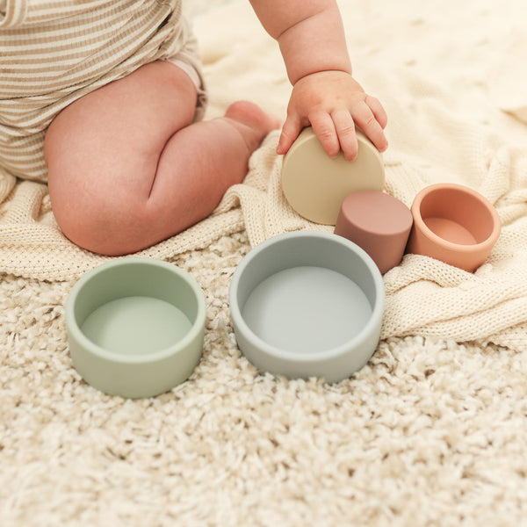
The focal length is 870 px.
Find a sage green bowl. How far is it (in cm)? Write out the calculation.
Pixel: (136, 326)
Opposite edges: (75, 366), (199, 287)
Size in the image = √((199 - 75)² + (366 - 287)²) = 147 px
Actual size ≈ 8.9 cm
Distance from the camera = focal length · actual size / size in the image = 870 · 8.9 / 147 = 52.7 cm
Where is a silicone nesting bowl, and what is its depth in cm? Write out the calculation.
Pixel: (306, 305)
Opposite edges: (229, 291), (380, 321)
Size in the image = √((380 - 229)² + (321 - 291)²) = 154 px
Actual size ≈ 9.5 cm
Distance from the camera = focal length · actual size / size in the image = 870 · 9.5 / 154 = 53.7 cm
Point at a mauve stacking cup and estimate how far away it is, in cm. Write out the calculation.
Pixel: (376, 226)
Opposite edges: (349, 195), (402, 256)
Size in the image = √((402 - 349)² + (256 - 195)²) = 81 px
Actual size ≈ 5.1 cm
Distance from the camera = focal length · actual size / size in the image = 870 · 5.1 / 81 = 54.8 cm
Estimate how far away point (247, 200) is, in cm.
60.1
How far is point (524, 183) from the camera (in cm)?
62.0
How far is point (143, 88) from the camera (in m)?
0.610
